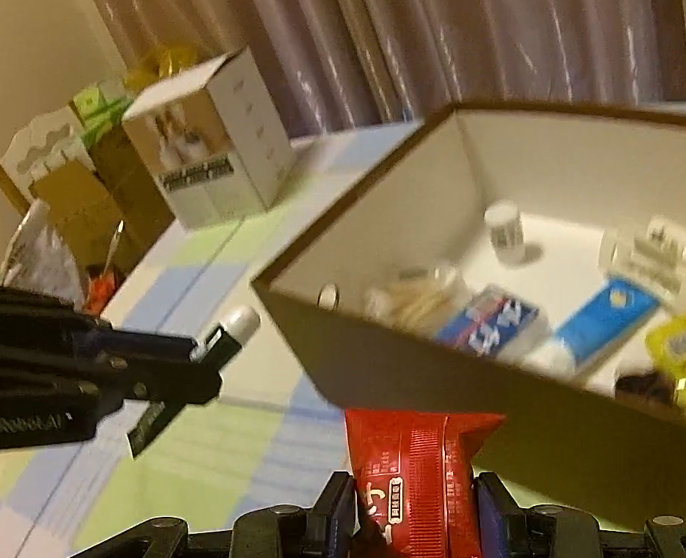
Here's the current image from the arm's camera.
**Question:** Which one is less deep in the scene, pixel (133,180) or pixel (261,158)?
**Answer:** Pixel (133,180) and pixel (261,158) differ in depth, and the closer of them is pixel (261,158).

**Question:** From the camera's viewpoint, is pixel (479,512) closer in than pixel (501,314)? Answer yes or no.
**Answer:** Yes.

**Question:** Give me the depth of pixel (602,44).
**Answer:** The distance from the camera to pixel (602,44) is 127.2 cm.

